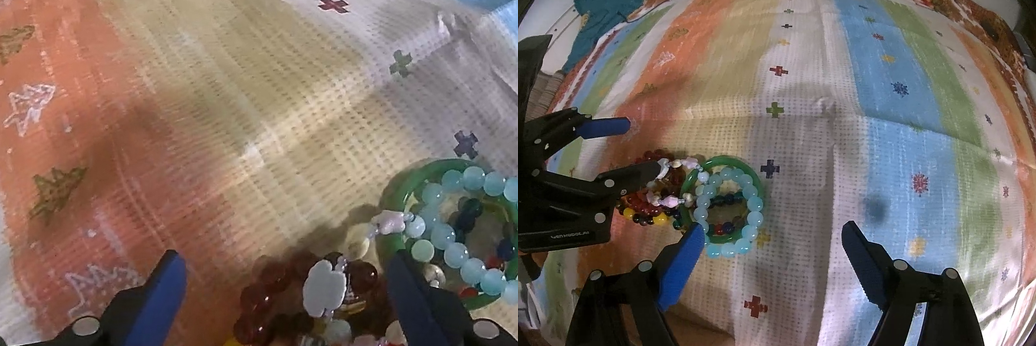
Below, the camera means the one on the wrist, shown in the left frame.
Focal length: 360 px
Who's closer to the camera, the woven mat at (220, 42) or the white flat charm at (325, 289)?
white flat charm
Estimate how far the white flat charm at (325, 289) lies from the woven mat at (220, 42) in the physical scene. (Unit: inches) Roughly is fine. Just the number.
6
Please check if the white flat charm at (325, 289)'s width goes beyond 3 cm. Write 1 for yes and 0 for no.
0
